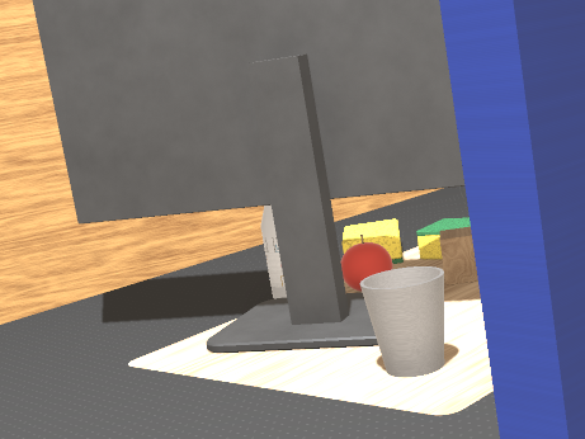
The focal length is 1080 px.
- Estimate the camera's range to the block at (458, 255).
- Roughly 119.9 cm
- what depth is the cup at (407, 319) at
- Roughly 90.1 cm
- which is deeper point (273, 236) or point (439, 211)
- Point (439, 211)
